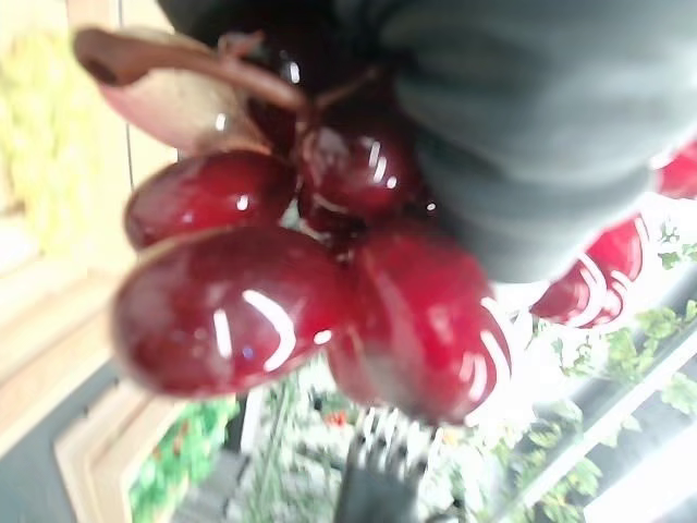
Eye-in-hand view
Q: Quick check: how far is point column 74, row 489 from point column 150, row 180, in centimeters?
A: around 67.0 centimeters
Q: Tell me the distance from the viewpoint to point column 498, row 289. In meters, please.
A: around 0.071 meters
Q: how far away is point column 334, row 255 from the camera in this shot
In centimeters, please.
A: around 7.0 centimeters
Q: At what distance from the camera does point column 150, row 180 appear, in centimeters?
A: around 7.3 centimeters
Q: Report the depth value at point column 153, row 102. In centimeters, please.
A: around 7.9 centimeters
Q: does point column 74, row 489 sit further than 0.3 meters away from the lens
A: yes
